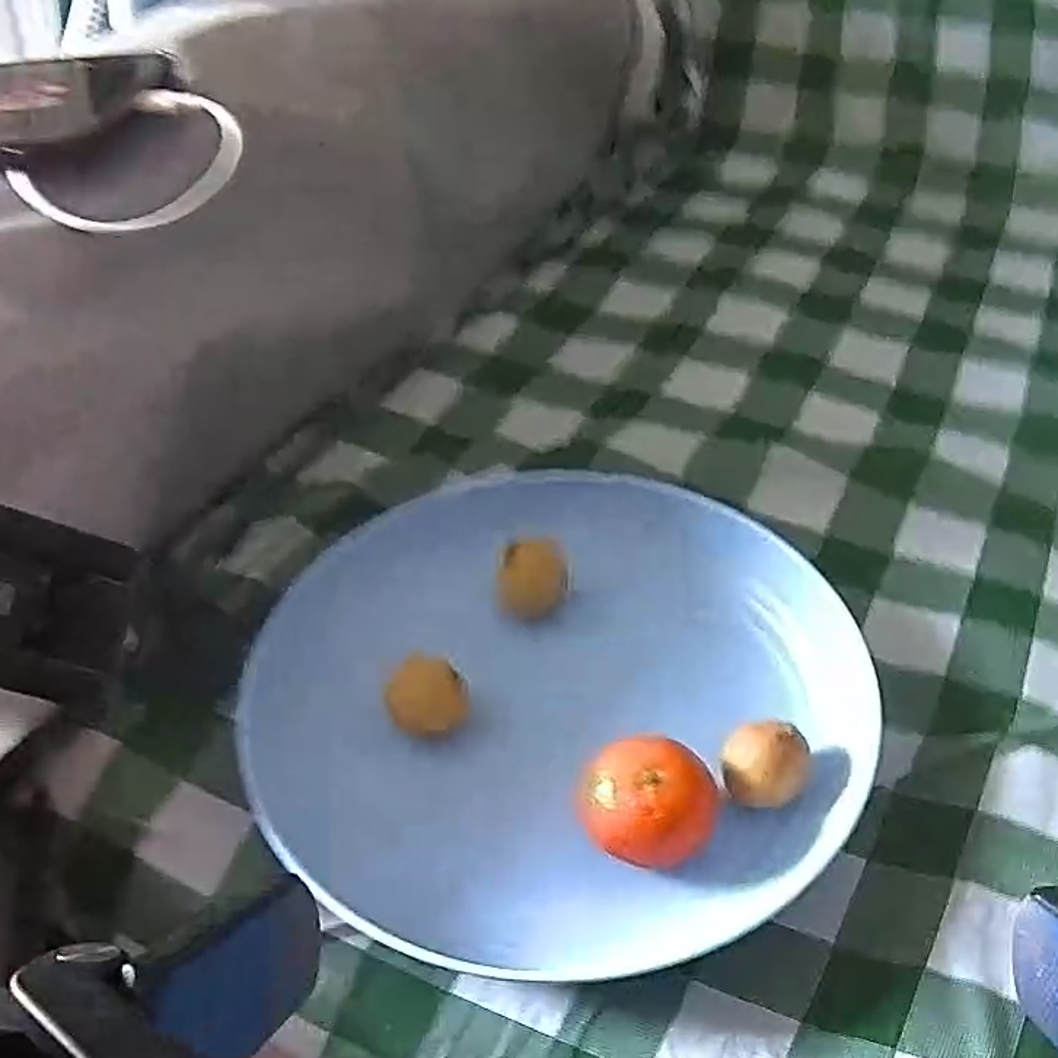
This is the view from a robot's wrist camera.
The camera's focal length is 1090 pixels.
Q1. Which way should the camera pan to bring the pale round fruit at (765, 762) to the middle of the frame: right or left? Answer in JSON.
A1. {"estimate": "right"}

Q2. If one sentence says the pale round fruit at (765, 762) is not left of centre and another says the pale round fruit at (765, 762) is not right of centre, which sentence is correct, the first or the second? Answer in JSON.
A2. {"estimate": "the first"}

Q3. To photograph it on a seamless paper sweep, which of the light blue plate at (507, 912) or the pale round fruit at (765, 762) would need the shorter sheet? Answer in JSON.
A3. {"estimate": "the pale round fruit"}

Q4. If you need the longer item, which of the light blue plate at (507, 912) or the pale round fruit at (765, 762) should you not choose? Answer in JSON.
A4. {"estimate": "the pale round fruit"}

